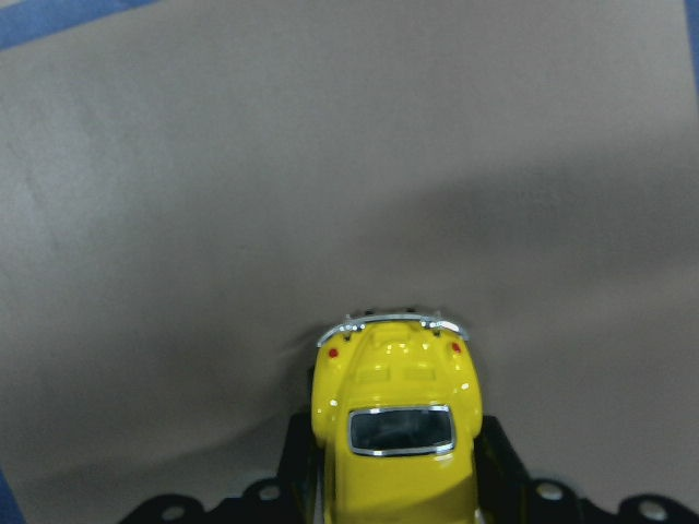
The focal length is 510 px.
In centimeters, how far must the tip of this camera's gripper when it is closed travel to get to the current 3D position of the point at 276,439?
3.8

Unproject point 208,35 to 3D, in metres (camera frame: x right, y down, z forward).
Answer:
(-0.041, -0.063, 0.140)

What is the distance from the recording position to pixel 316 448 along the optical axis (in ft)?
0.461

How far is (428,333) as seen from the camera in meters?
0.138

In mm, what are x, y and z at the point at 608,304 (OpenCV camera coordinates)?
(80, 13, 158)

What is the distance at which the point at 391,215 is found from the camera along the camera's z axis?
151 millimetres

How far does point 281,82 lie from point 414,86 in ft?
0.124

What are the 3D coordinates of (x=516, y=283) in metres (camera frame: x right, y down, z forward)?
(0.050, 0.007, 0.156)

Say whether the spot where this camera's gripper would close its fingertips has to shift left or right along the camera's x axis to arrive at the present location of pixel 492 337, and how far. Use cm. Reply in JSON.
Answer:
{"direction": "right", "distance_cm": 3.2}

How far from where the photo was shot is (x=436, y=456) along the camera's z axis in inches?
4.75

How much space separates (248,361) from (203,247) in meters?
0.039

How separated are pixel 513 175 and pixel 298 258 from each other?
69 millimetres

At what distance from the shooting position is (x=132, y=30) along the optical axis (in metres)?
0.140

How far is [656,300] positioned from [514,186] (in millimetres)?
59

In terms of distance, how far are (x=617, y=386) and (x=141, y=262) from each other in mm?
156

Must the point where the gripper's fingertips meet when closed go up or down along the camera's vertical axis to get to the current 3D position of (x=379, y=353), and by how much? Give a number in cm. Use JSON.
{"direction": "up", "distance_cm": 3.4}

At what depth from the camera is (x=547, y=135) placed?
14.7 centimetres

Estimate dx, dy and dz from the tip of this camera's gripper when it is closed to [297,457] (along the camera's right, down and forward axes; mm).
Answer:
(-26, -8, -31)

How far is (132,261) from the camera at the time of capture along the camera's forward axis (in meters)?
0.153

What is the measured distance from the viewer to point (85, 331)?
0.157m

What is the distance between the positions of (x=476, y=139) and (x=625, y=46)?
1.91 inches

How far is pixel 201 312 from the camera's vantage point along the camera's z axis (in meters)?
0.156
